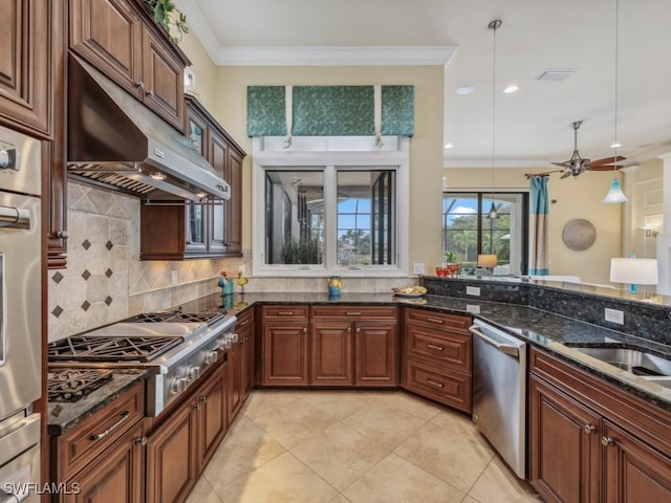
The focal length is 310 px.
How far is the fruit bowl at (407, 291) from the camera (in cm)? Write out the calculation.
Edge pixels: (392, 291), (426, 291)
Real size ≈ 35.8 cm
Size in the image = 426 − 392 = 34 px
Depth = focal length × real size ÷ size in the image = 310 × 35.8 ÷ 34 = 326.4 cm
